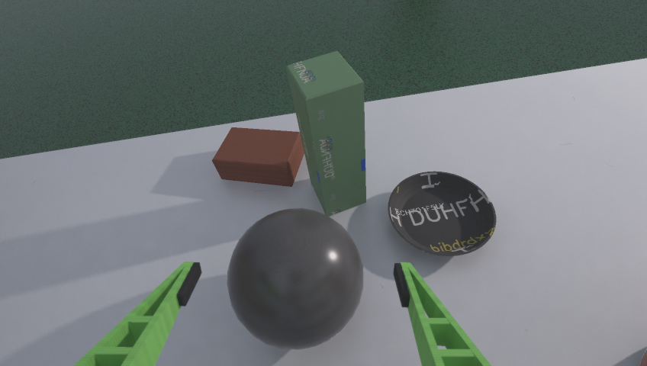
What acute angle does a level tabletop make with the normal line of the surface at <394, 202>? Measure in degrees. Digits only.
37
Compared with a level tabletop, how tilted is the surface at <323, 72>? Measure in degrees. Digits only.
0
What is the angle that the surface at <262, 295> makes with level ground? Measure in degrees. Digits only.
38
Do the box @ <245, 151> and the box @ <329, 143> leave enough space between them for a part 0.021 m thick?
No
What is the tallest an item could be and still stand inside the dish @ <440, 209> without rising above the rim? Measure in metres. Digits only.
0.009
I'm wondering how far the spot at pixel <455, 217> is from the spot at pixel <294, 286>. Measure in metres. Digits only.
0.121
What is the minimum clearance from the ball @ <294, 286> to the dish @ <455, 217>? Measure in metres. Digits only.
0.033
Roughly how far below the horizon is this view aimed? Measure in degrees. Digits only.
49
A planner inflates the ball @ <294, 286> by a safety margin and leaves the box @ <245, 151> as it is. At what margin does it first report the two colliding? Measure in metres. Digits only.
0.052
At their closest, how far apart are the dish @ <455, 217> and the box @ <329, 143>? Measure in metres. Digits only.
0.015
